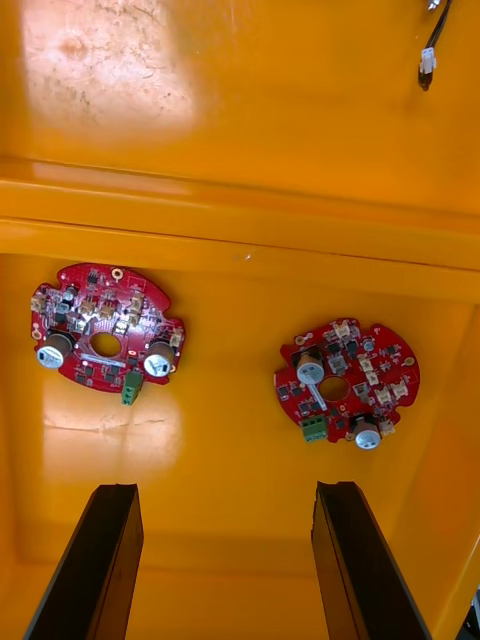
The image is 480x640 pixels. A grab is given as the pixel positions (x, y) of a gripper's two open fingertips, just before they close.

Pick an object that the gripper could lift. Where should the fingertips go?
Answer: [[371, 309], [407, 415]]

